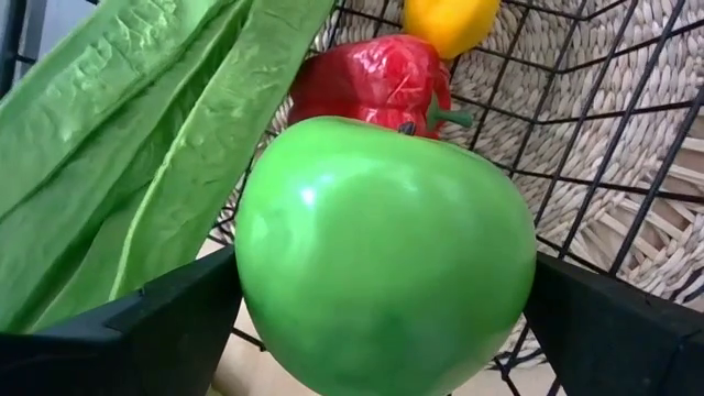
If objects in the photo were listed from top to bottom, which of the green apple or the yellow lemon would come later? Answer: the green apple
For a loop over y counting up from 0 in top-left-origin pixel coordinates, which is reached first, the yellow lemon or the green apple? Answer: the yellow lemon
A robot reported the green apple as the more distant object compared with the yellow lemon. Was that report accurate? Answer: no
